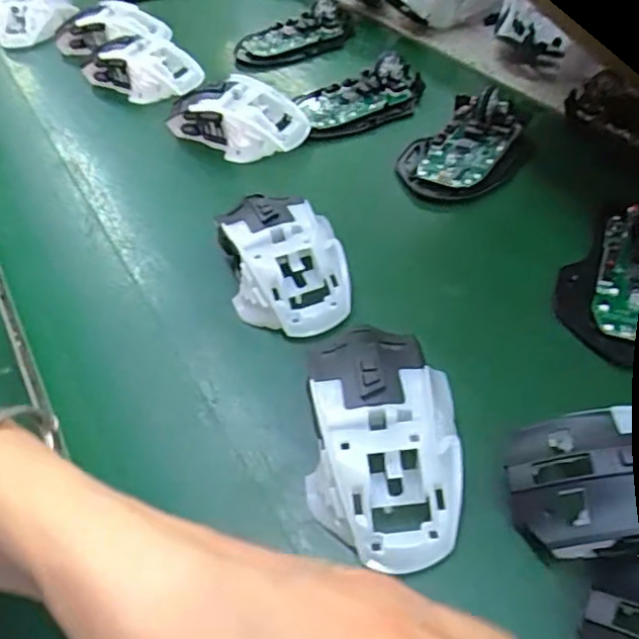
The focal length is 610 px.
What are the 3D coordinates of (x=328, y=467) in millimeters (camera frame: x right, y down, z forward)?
(3, 60, 250)

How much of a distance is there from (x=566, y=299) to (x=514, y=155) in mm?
137

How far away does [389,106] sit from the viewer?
0.470 meters

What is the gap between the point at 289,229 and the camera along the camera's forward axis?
34.0cm

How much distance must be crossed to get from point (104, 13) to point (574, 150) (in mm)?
453

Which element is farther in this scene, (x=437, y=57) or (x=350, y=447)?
(x=437, y=57)

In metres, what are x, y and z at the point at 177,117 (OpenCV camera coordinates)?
(-0.106, -0.151, 0.459)

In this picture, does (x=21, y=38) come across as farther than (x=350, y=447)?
Yes

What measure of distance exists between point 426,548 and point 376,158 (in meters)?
0.284

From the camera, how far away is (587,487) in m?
0.232

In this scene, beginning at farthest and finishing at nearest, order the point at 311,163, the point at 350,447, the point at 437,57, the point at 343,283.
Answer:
the point at 437,57 → the point at 311,163 → the point at 343,283 → the point at 350,447

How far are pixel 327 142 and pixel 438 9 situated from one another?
185 mm

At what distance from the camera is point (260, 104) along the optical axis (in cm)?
44.6

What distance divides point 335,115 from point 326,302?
0.676 feet

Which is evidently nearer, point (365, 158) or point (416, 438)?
point (416, 438)

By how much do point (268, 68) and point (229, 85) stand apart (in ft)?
0.373

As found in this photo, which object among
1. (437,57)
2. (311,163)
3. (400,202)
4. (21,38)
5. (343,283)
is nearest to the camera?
(343,283)

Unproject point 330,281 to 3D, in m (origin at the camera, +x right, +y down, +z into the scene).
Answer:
(0.006, -0.021, 0.338)

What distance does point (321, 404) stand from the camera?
265mm

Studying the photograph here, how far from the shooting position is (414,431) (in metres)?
0.252

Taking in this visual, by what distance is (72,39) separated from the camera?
0.589m

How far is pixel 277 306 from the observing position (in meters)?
0.328

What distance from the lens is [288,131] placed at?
441mm
